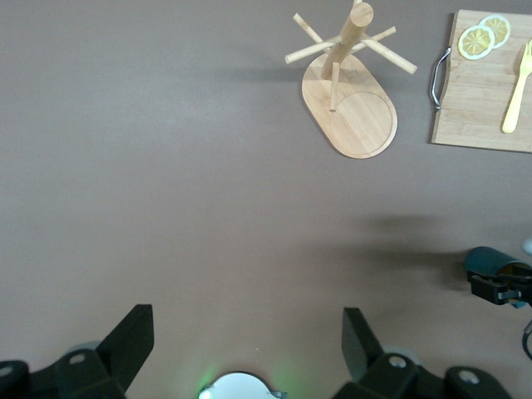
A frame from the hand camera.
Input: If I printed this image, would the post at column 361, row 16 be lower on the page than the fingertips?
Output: No.
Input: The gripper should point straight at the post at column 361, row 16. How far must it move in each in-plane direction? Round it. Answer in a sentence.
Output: Before approaching the post at column 361, row 16, the arm must first move 0.11 metres right and 0.24 metres up.
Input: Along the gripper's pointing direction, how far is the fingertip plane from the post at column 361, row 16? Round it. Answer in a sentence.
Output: The forward distance from the fingertips along the approach axis to the post at column 361, row 16 is 0.20 metres.
